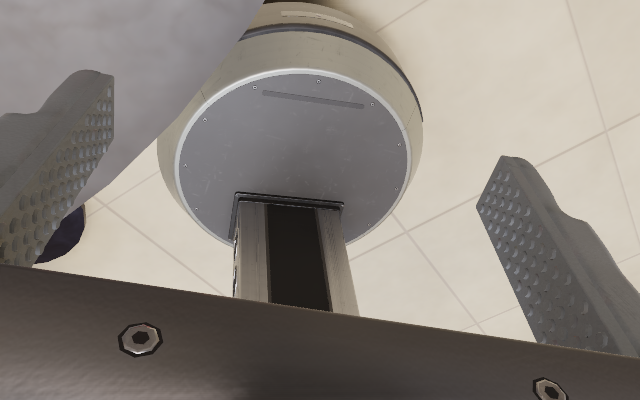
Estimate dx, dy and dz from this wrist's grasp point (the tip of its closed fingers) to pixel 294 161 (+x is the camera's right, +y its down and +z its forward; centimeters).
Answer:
(-4.8, -6.0, 86.9)

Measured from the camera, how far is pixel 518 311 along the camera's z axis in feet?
6.195

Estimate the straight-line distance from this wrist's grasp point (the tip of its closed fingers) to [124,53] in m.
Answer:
0.163

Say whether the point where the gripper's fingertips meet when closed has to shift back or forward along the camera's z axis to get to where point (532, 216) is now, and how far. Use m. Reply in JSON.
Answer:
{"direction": "back", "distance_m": 0.020}

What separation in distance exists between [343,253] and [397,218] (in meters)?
0.545

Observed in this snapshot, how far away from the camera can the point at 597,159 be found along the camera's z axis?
1446 mm

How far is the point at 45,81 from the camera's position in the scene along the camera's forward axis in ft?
0.896

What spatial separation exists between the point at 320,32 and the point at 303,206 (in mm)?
348

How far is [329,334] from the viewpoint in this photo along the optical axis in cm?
6.5

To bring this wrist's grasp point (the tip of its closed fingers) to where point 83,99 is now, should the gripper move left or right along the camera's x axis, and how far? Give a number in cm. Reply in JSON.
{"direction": "left", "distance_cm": 5.4}

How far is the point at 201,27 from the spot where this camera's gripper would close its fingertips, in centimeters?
14.5

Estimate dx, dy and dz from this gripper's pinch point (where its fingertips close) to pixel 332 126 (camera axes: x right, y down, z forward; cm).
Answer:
(2.6, -12.3, 82.5)

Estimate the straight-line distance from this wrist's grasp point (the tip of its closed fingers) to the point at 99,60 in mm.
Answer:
171

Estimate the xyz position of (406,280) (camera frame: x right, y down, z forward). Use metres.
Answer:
(0.284, 0.264, 1.702)

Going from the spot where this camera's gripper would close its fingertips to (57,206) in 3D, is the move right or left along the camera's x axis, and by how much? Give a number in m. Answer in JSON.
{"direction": "left", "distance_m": 0.053}

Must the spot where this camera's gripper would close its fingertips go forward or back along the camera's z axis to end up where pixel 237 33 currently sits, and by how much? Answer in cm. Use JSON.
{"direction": "forward", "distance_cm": 12.0}

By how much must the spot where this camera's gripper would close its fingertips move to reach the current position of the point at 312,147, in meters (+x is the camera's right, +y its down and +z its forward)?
(-0.012, -0.086, 0.852)

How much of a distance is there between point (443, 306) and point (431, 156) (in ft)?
2.211

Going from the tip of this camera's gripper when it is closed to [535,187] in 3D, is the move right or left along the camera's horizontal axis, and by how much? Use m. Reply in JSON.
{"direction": "right", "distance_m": 0.061}

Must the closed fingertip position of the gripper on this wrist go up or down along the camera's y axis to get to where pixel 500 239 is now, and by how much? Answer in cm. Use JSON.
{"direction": "down", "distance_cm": 2.7}
